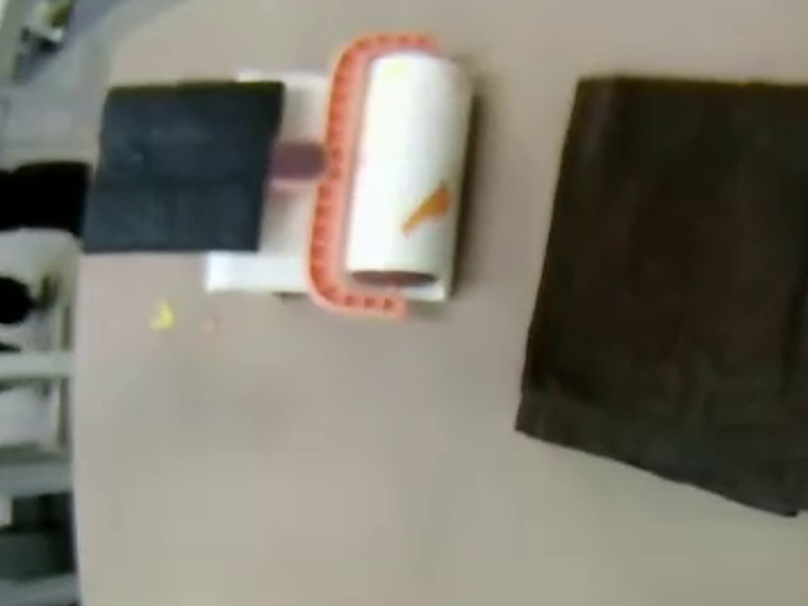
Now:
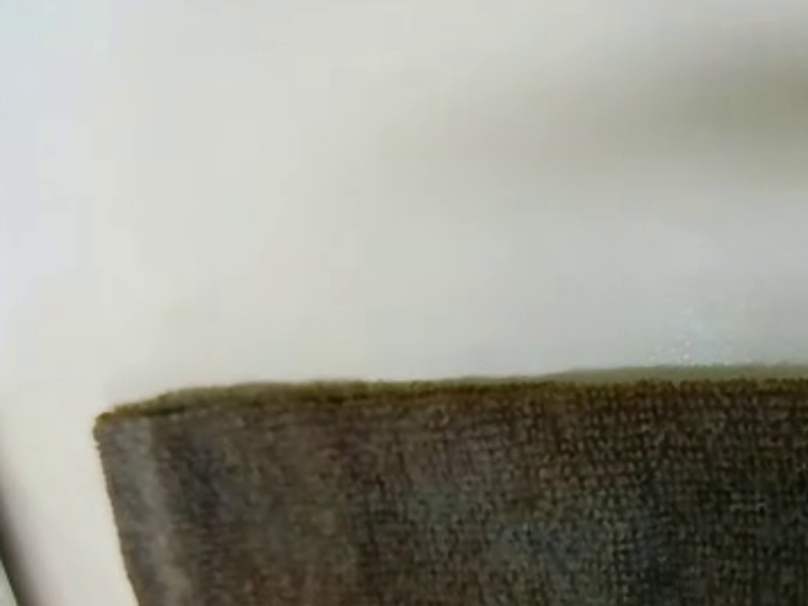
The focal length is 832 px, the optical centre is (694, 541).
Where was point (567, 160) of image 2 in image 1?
out of view
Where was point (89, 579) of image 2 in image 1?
[527, 162]
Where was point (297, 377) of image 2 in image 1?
[695, 77]
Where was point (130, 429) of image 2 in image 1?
[602, 82]
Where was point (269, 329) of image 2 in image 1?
[689, 57]
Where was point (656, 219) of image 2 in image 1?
out of view
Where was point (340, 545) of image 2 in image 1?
[692, 136]
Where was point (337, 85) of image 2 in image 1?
out of view
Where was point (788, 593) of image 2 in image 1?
out of view
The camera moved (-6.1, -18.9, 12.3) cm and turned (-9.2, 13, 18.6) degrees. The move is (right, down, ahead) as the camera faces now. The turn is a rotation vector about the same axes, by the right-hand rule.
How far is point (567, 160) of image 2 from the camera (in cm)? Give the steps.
In image 1: out of view, so can't triangulate
Depth by eye: about 11.9 cm
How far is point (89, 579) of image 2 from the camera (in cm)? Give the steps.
In image 1: (527, 162)
Lens distortion: too large to triangulate
Depth by eye: about 16.6 cm
